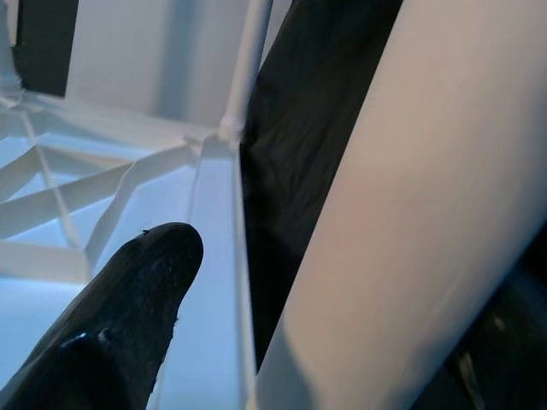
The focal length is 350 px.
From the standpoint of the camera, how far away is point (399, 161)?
0.220 ft

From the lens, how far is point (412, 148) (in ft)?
0.215

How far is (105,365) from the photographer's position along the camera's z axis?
0.057 m

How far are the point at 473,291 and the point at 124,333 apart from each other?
0.214 ft

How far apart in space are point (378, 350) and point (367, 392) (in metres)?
0.011

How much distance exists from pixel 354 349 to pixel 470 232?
3.4cm

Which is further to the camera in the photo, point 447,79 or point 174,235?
point 174,235

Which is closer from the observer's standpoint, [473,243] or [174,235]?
[473,243]

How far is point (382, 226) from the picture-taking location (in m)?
0.068

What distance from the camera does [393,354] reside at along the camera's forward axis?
0.230ft

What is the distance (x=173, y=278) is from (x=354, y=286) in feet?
0.133

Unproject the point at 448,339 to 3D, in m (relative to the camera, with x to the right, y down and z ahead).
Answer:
(0.036, 0.028, 0.070)

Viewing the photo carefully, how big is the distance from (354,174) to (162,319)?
5.2 cm

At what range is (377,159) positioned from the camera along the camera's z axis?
71 mm

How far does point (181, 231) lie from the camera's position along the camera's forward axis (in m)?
0.091

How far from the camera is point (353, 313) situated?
0.072 m

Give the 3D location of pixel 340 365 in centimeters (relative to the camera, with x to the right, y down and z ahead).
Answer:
(1.5, 3.6, 7.5)

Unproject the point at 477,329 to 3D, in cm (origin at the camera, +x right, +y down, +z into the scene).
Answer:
(4.2, 2.6, 7.0)

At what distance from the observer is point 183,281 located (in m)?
0.085

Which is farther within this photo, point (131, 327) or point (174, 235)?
point (174, 235)
